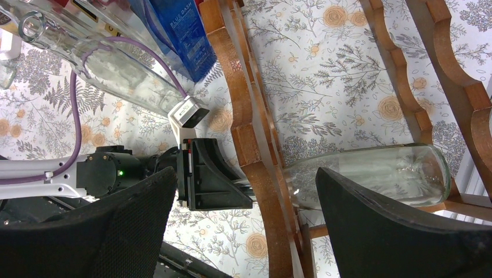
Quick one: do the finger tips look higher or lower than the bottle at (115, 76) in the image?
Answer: The finger tips are lower in the image.
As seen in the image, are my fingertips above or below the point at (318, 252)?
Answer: In the image, the fingertips are above the point at (318, 252).
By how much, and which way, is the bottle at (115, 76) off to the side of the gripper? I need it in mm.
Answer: The arm's lateral step to align the jaws with the bottle at (115, 76) is 168 mm to the left.
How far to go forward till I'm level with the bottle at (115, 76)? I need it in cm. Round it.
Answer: Ignoring sideways offset, the bottle at (115, 76) is ahead of the fingertips along the gripper's axis by 18 cm.
